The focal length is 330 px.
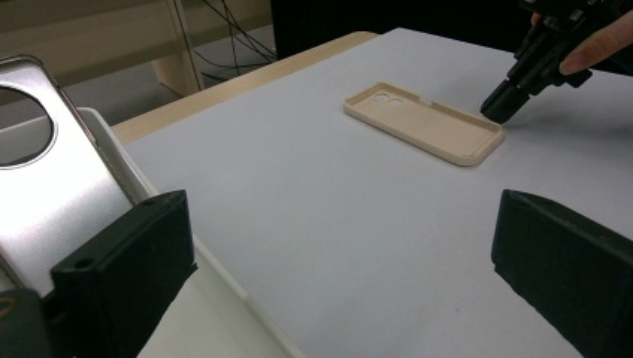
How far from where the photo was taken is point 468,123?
0.366 m

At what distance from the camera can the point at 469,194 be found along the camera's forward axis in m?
0.287

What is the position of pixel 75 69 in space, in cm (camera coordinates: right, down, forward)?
(-98.7, -45.1, 131.6)

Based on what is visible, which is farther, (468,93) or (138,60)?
(138,60)

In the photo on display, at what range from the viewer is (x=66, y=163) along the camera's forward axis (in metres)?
0.212

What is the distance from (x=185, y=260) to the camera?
8.5 cm

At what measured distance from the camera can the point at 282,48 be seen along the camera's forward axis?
1567 mm

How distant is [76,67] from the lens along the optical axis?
131.7cm

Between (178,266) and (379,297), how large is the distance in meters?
0.165

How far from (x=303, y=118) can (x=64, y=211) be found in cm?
25.6

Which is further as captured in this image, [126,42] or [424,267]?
[126,42]

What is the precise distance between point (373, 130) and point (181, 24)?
4.817 ft

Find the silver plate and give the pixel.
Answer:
[51,185]

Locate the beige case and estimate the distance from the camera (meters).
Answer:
(423, 124), 0.370 meters

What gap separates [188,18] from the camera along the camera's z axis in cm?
150.2

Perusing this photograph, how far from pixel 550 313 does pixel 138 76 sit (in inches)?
98.86

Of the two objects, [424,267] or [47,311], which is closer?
[47,311]

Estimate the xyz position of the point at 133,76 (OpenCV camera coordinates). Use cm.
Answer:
(-121.5, -68.3, 214.3)

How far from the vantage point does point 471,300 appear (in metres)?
0.212
